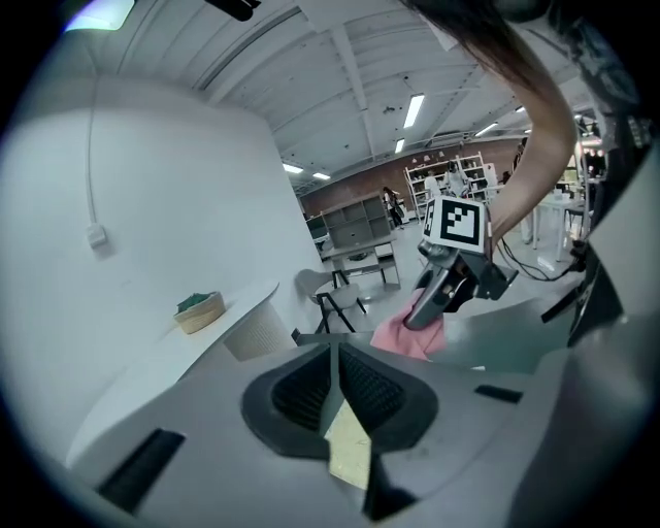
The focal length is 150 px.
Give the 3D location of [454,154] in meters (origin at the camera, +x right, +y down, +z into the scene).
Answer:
(4.173, -3.786, 3.791)

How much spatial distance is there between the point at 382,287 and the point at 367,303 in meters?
0.404

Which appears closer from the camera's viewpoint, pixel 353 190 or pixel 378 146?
pixel 378 146

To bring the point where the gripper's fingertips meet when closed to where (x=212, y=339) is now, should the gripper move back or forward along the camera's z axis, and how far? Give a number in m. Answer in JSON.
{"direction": "forward", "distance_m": 0.264}

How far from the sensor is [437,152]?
3.975m

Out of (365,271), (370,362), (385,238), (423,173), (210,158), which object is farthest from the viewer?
(423,173)

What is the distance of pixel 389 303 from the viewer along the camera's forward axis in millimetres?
1875

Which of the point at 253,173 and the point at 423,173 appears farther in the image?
the point at 423,173

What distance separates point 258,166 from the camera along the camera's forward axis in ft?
4.586

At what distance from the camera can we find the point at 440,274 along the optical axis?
0.590ft

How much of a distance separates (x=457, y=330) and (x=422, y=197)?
5196 millimetres

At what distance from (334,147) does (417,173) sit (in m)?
2.982

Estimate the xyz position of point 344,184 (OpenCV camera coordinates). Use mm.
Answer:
(470, -2860, 5097)

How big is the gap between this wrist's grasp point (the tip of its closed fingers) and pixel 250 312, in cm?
49.4

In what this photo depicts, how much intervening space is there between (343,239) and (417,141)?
4.528m

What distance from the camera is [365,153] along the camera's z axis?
13.732 ft

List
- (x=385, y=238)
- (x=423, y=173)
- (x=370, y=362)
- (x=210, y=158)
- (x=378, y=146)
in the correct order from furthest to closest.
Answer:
(x=423, y=173)
(x=378, y=146)
(x=385, y=238)
(x=210, y=158)
(x=370, y=362)

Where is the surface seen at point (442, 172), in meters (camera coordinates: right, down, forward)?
(3.761, -3.131, 4.137)

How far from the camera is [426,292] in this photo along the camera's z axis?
7.78 inches

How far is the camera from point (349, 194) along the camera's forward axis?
5.144 meters

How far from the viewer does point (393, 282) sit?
227.3 centimetres

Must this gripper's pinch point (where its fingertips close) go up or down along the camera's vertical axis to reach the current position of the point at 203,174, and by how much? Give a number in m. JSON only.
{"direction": "up", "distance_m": 0.711}

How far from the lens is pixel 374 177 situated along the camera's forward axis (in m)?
4.807

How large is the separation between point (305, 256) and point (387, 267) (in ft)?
3.532

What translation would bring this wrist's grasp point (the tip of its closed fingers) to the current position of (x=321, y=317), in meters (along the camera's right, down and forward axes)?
(-0.139, 0.607, 1.799)

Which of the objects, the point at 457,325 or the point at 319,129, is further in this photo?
the point at 319,129

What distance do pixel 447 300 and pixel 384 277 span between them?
6.842ft
